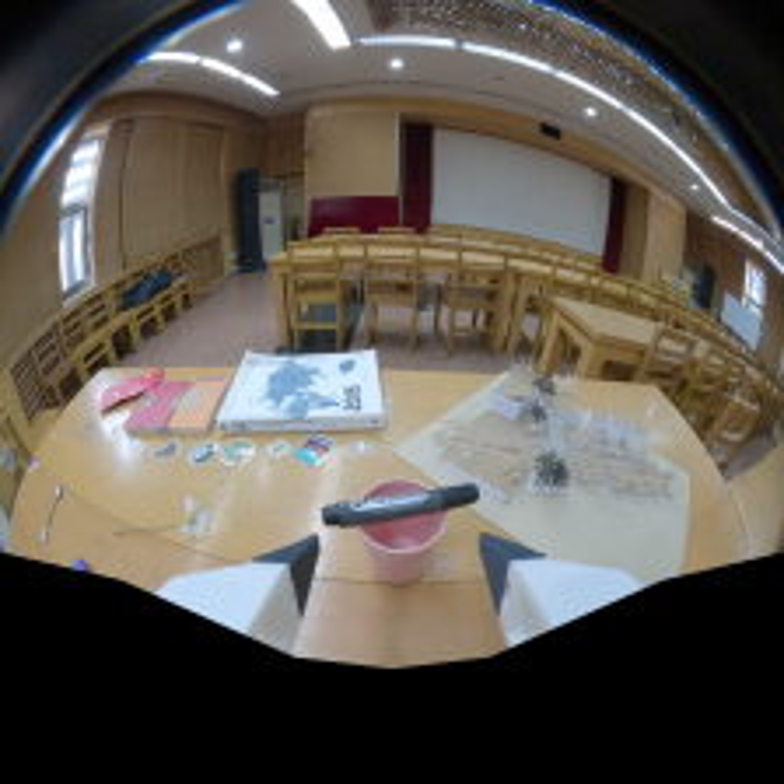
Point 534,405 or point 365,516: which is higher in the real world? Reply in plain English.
The one that's higher is point 365,516.
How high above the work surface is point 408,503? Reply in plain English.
Relative to the work surface, the height of point 408,503 is 12.7 cm.
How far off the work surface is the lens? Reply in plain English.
The lens's height over the work surface is 33.8 cm.
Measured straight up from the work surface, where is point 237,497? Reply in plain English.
Point 237,497 is 0.0 cm above the work surface.
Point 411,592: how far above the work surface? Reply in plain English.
Relative to the work surface, the height of point 411,592 is 0.0 cm.
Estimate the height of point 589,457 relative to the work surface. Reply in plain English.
Measured up from the work surface, point 589,457 is at 1.6 cm.
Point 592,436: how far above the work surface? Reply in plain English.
Measured up from the work surface, point 592,436 is at 2.0 cm.
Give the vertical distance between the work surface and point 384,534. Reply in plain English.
Measured up from the work surface, point 384,534 is at 2.3 cm.
